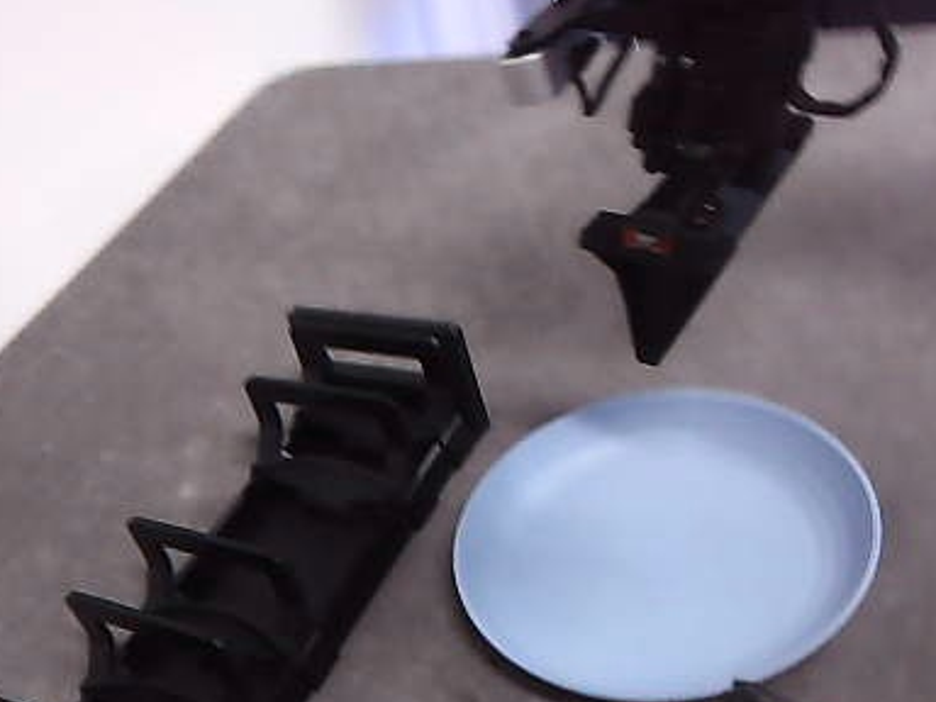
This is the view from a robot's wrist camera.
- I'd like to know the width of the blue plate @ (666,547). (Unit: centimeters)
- I'd say 19.9 cm.
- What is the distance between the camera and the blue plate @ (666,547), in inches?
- The depth is 22.0 in.
